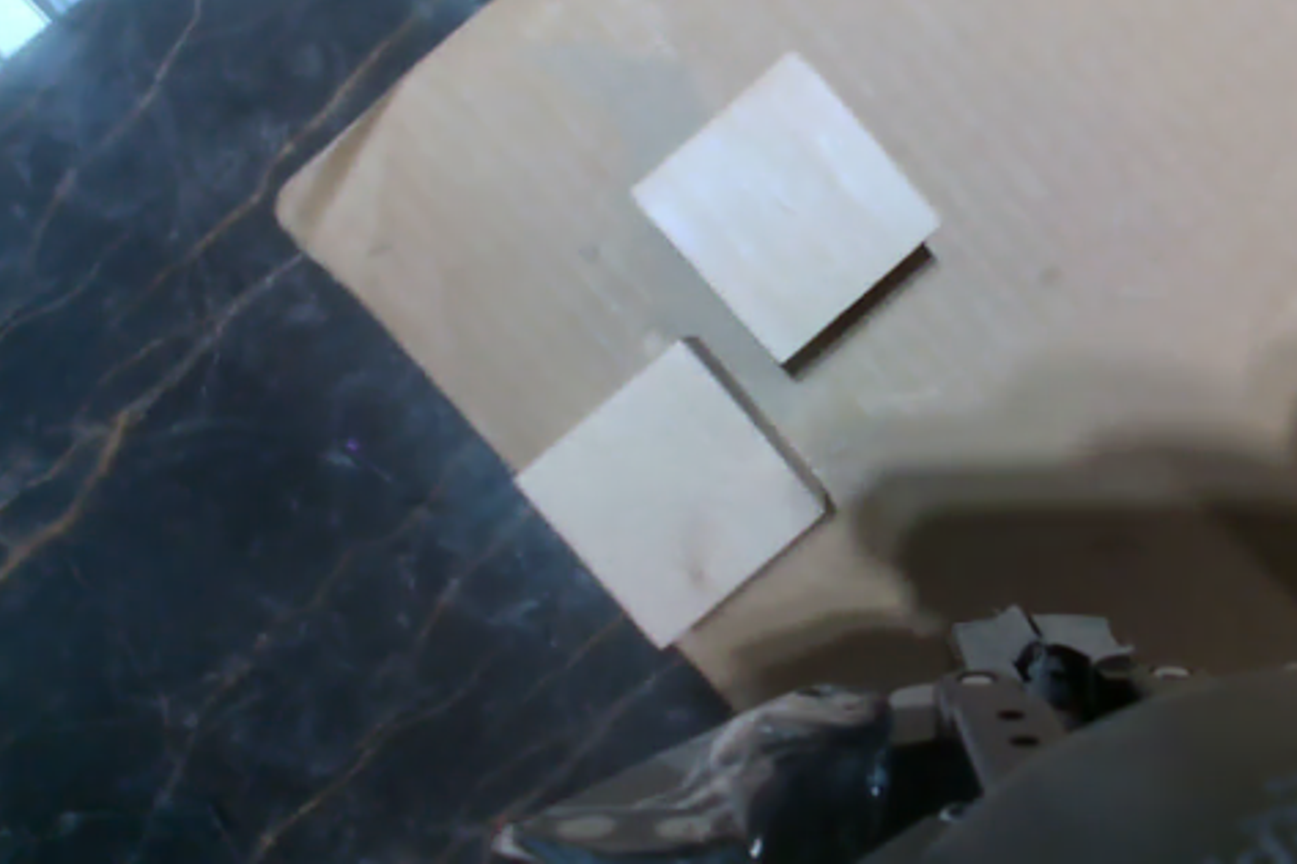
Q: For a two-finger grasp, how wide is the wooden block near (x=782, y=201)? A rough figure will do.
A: That'd be about 48 millimetres.
